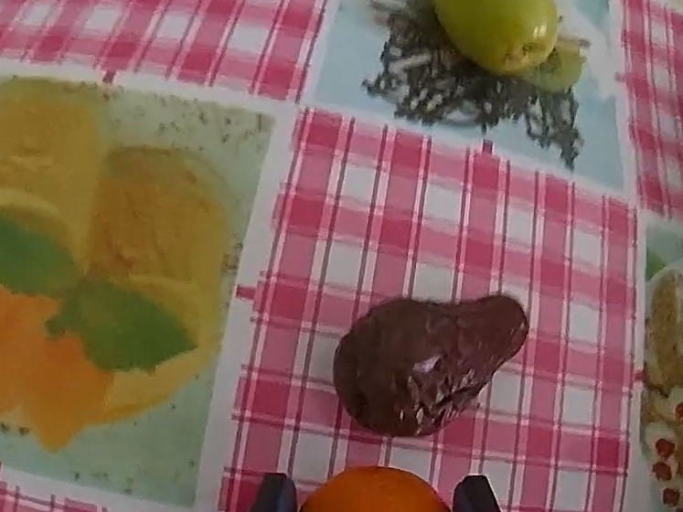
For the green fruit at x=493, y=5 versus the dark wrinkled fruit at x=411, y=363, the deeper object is the green fruit.
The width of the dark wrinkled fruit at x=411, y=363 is 0.03 m.
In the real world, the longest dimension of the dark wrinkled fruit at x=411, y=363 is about 0.04 m.
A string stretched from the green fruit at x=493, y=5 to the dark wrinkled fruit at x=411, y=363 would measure 0.12 m.
